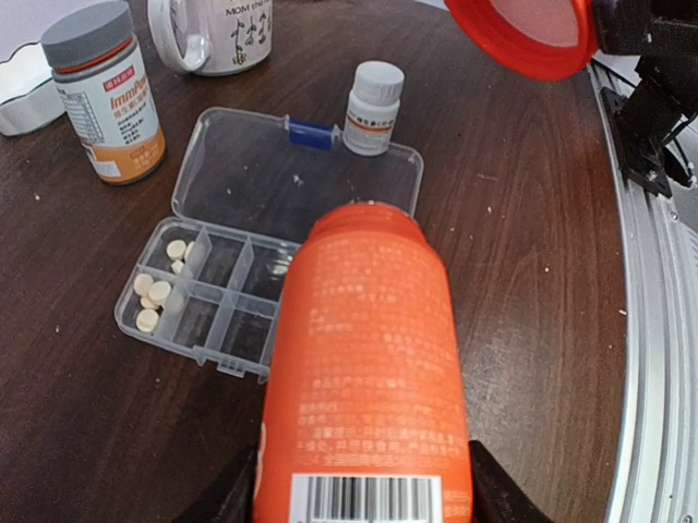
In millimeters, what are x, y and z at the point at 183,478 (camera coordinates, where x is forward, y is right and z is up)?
(131, -77, -90)

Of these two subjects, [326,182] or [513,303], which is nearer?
[513,303]

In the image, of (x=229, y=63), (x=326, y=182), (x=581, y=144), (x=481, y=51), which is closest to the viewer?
(x=326, y=182)

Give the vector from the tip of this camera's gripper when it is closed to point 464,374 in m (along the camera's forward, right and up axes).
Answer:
(0.082, 0.052, 0.002)

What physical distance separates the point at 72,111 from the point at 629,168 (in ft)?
1.459

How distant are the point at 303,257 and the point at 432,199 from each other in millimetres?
150

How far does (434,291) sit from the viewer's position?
0.093m

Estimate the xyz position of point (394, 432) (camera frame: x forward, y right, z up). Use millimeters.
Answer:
(64, 7, -30)

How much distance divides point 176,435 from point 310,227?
13.0cm

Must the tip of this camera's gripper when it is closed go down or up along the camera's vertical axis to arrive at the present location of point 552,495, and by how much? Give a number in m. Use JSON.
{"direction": "down", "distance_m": 0.061}

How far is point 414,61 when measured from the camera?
1.069 feet

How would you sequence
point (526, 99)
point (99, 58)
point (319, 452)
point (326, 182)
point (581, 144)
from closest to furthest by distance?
point (319, 452)
point (99, 58)
point (326, 182)
point (581, 144)
point (526, 99)

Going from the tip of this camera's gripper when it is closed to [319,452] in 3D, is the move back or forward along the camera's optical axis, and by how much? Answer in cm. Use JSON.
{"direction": "back", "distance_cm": 3.1}

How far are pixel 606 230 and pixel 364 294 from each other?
0.845 feet

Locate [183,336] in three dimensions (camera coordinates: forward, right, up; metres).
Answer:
(0.163, -0.085, -0.031)

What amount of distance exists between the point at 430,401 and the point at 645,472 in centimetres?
20.3

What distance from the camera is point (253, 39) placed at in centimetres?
25.4

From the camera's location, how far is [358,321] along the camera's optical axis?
0.259ft

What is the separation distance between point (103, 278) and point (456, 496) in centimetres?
19.9

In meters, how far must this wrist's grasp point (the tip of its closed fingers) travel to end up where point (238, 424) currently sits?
0.079

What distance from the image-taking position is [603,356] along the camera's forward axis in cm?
19.0

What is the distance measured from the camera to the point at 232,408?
151 millimetres

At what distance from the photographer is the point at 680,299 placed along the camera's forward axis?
0.734ft

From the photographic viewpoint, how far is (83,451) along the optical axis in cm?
12.6

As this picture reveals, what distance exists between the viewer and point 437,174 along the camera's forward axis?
0.796ft

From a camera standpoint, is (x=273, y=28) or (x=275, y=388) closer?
(x=275, y=388)
